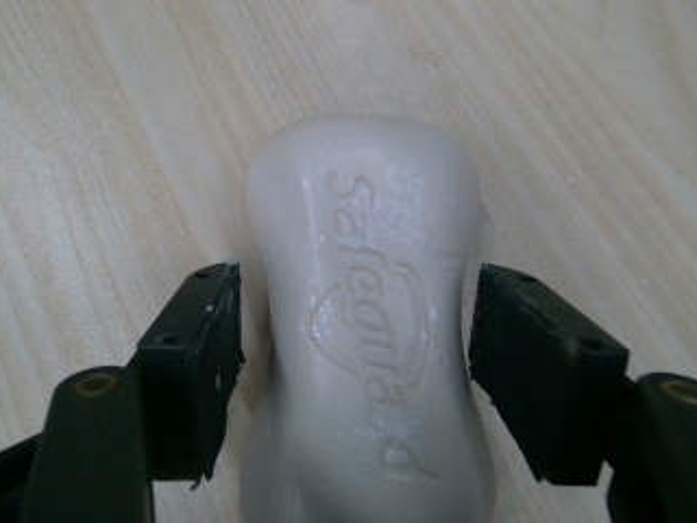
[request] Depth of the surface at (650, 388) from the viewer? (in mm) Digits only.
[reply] 66
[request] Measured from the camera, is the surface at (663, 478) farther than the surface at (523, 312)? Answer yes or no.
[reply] No
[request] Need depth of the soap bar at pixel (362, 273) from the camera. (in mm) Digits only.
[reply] 91
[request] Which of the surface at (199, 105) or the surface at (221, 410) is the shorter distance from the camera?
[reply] surface at (221, 410)
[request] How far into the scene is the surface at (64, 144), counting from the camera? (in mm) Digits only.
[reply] 117
